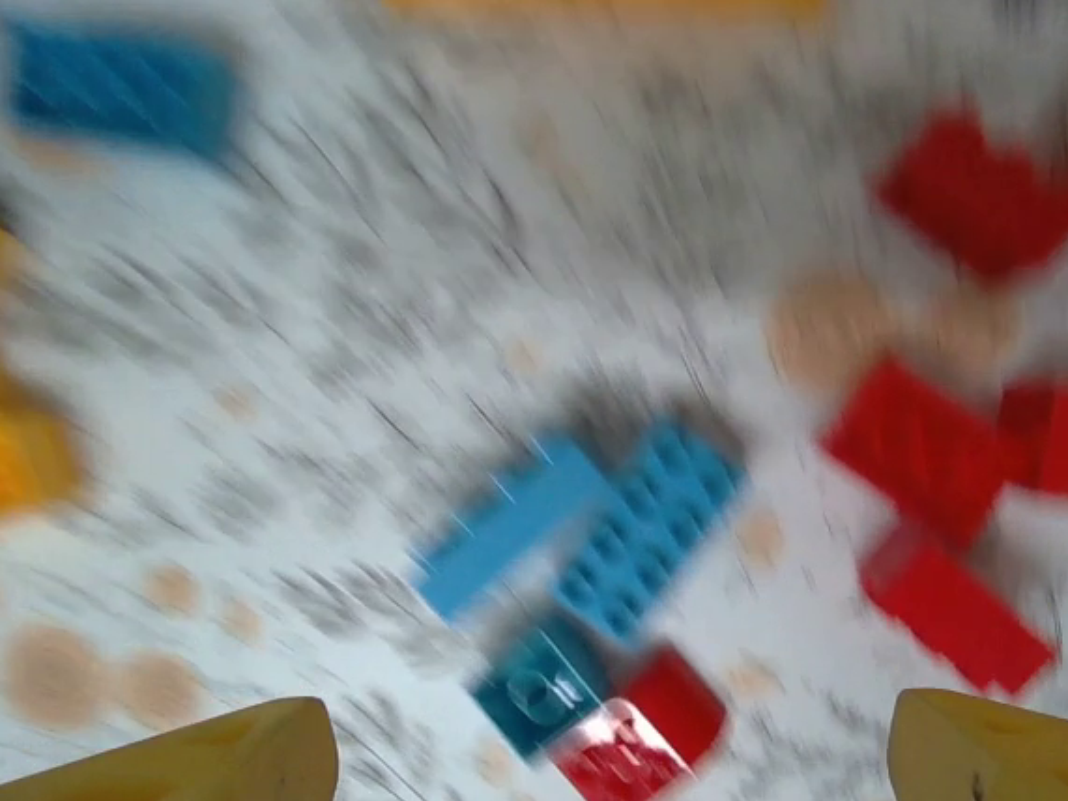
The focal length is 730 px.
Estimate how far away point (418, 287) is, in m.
0.232
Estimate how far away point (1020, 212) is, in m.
0.183
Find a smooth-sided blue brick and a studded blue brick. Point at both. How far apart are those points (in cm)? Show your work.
Smooth-sided blue brick: pixel (550, 682), depth ≈ 22.0 cm
Studded blue brick: pixel (676, 487), depth ≈ 21.1 cm
Difference across the image ≈ 7.0 cm
Depth difference = 22.0 - 21.1 = 0.9 cm
Distance = sqrt(difference across the image^2 + depth difference^2) = sqrt(7.0^2 + 0.9^2) = 7.1 cm
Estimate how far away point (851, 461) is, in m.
0.206
